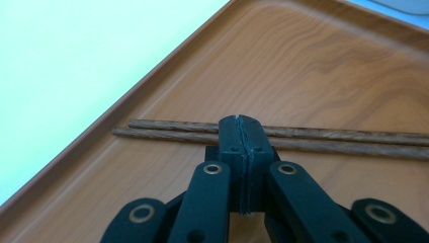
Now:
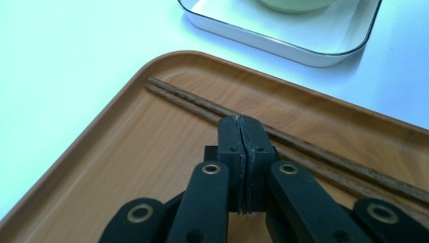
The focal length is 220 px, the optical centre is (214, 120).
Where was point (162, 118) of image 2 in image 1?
[254, 41]
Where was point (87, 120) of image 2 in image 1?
[180, 36]
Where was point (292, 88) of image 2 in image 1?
[393, 24]
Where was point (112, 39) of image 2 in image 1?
out of view
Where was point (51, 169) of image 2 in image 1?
[158, 64]
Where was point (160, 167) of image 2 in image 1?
[254, 80]
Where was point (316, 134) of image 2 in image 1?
[411, 70]
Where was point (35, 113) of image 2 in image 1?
[131, 26]
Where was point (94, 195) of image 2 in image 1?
[193, 95]
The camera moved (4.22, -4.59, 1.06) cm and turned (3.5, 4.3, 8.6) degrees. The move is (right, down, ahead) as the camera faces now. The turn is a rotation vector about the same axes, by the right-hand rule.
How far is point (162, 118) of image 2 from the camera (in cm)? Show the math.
Match in image 1: (254, 41)
Lens distortion: small
Without the rotation = (254, 41) rotated by (-3.5, -4.3, -8.6) degrees = (226, 53)
Parallax in y = 53 - 118 = -65 px
Pixels from centre = 53 - 120 = -67 px
Depth = (focal length * move down - pixels from centre * move ahead) / parallax = (220 * (-4.59) - (-67) * 1.06) / (-65) = (-1009.8 - (-71.02)) / (-65) = -938.78 / (-65) = 14.4 cm
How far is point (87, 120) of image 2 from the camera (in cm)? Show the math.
Match in image 1: (180, 36)
Lens distortion: small
Without the rotation = (180, 36) rotated by (-3.5, -4.3, -8.6) degrees = (153, 57)
Parallax in x = 153 - 87 = 66 px
Pixels from centre = 153 - 214 = -61 px
Depth = (focal length * move right - pixels from centre * move ahead) / parallax = (220 * 4.22 - (-61) * 1.06) / 66 = (928.4 - (-64.66)) / 66 = 993.06 / 66 = 15.0 cm
